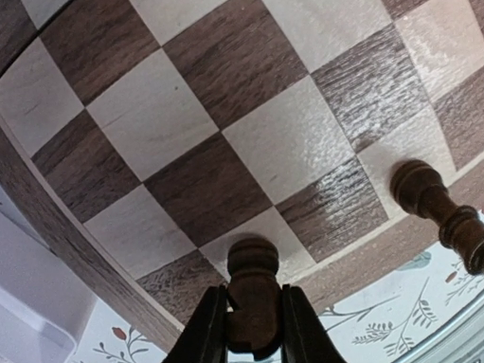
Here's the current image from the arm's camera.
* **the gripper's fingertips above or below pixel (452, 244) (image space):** Below.
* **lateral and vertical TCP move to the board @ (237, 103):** 0.5 centimeters left, 5.6 centimeters up.
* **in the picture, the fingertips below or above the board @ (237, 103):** Below.
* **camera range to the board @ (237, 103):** 9.2 centimeters.
